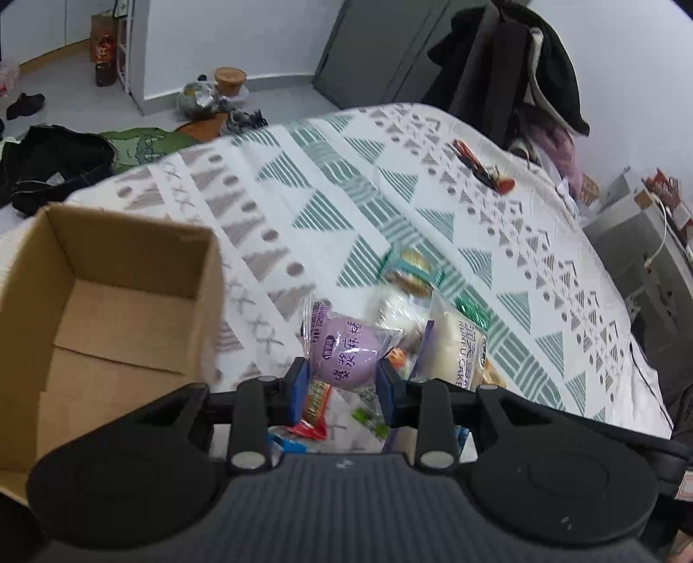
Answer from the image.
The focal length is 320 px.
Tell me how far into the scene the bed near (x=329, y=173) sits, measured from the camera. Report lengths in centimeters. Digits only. 42.0
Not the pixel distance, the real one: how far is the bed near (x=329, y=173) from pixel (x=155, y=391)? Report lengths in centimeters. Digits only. 34.0
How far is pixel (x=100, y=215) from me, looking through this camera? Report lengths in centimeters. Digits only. 18.8
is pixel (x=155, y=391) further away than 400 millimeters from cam No
